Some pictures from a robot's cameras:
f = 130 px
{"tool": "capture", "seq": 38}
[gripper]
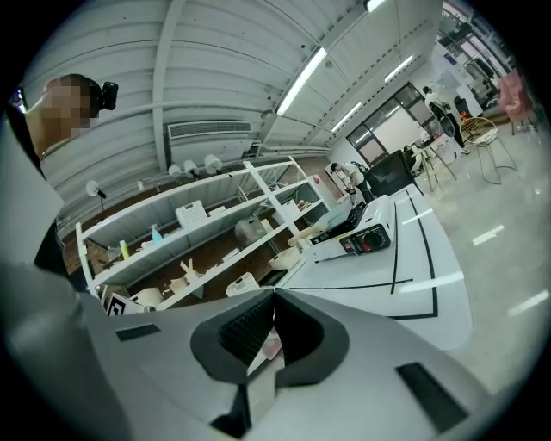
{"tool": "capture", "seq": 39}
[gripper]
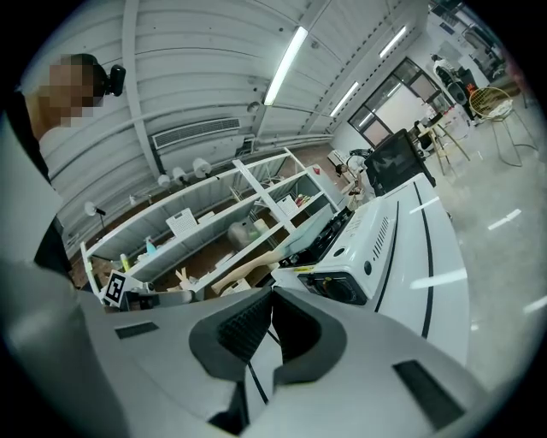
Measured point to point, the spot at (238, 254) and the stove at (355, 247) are 108 cm apart.
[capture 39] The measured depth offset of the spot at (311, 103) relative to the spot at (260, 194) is 112 cm.
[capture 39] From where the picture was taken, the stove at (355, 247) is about 19 cm away.
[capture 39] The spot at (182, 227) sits 104 cm from the camera.
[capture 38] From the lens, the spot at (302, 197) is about 245 cm away.
